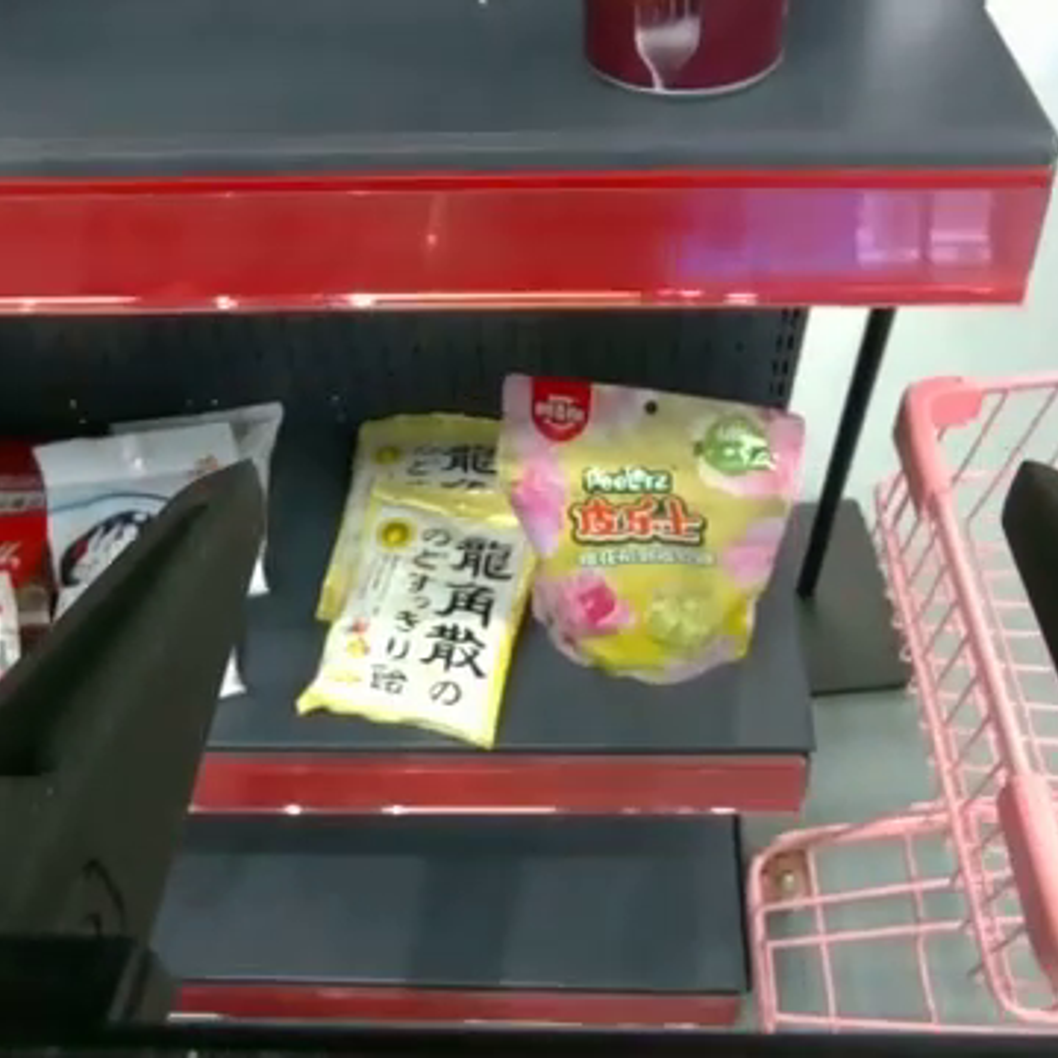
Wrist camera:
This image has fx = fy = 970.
Determine whether the yellow packet @ (x=418, y=645) is narrower than 7.8 cm.
[1] No
[2] Yes

[1] No

Give me the depth of the yellow packet @ (x=418, y=645).
[1] 127.2 cm
[2] 64.4 cm

[2] 64.4 cm

Camera distance of the maroon can @ (x=671, y=54)?
[1] 28.9 cm
[2] 44.8 cm

[1] 28.9 cm

